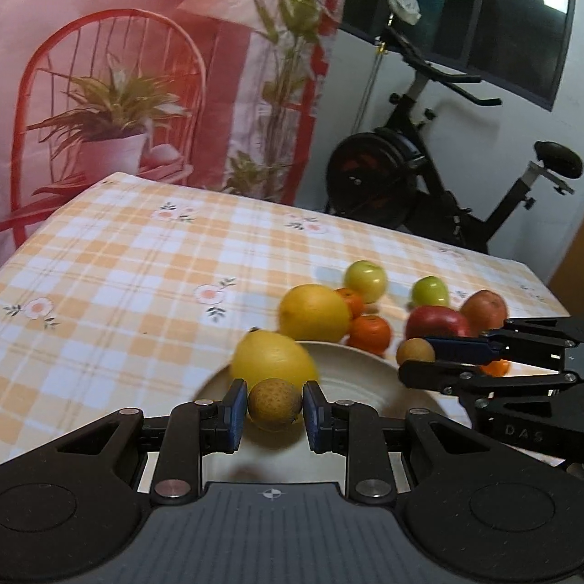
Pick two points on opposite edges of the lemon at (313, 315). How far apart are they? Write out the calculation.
True span: about 4.6 cm
Edge pixels: (312, 340), (316, 284)
Apparent span = sqrt((316 - 312)^2 + (340 - 284)^2) = 56 px
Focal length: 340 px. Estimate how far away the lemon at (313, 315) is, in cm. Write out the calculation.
Distance = focal length * true span / apparent span = 340 * 4.6 / 56 = 27.9 cm
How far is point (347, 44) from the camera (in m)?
1.225
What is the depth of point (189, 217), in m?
0.444
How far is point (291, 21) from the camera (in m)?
0.654
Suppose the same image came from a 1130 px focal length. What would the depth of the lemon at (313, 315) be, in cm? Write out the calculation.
Distance = focal length * true span / apparent span = 1130 * 4.6 / 56 = 92.8 cm
